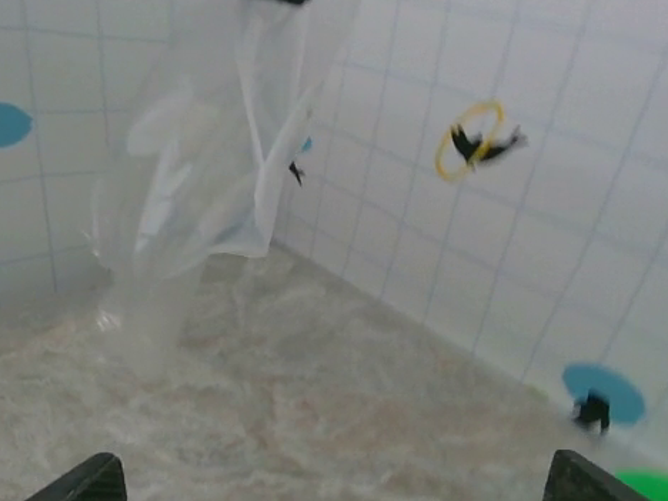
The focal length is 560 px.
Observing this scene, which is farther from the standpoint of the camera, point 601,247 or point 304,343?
point 304,343

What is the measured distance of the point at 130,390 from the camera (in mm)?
538

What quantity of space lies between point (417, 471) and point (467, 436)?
3.09 inches

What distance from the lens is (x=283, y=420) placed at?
532 mm

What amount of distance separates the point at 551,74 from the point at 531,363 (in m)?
0.321

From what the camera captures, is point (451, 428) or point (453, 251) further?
point (453, 251)

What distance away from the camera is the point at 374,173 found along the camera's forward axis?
758 millimetres

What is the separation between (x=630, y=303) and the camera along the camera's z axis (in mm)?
567

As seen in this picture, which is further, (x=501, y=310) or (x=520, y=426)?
(x=501, y=310)

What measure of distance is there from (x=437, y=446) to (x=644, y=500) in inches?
19.25

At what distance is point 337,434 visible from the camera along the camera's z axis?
1.724 ft

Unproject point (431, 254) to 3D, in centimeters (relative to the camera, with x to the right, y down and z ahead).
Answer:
(12.6, 0.6, 72.3)

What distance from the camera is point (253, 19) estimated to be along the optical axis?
0.246 meters

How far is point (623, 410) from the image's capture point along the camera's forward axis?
0.593m

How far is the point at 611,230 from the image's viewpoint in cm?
56.5

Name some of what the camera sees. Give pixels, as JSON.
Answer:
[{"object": "bag", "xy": [197, 150]}]

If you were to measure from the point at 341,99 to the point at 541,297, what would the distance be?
36.9 cm

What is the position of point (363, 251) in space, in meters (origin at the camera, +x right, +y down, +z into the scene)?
(0.042, 0.003, 0.803)
